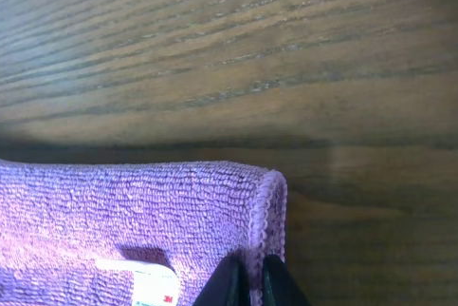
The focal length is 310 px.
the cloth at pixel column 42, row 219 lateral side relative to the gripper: left
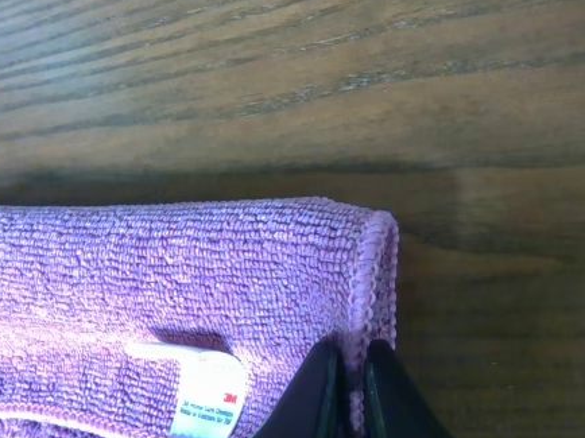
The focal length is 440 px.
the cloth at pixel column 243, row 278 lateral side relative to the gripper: left
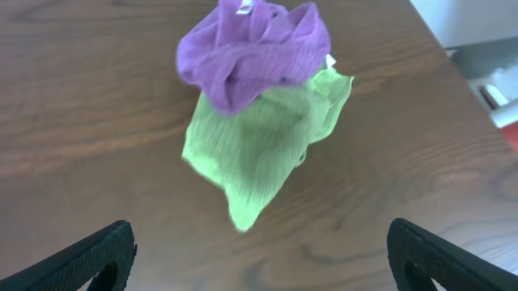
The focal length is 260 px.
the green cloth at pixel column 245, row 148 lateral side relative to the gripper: left
